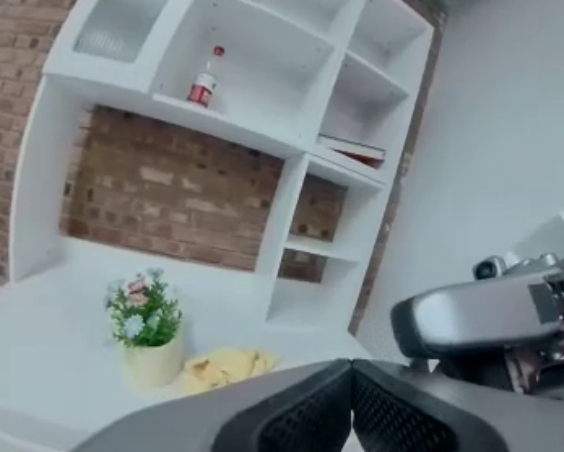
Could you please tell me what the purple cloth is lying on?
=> The cloth is actually yellow, and it is lying on the white surface.
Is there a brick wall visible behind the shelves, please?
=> Yes, a brick wall is visible behind the shelves.
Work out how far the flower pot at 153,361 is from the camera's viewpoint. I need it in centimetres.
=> The flower pot at 153,361 sits about 37.6 centimetres away.
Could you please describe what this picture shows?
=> A gripper is in front of a white shelving unit against a brick wall, with a bottle and some books on its shelves and a potted plant and a yellow cloth on the white surface below.
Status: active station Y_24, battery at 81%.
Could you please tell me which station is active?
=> Station Y_24
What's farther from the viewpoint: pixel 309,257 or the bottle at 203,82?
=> Pixel 309,257.
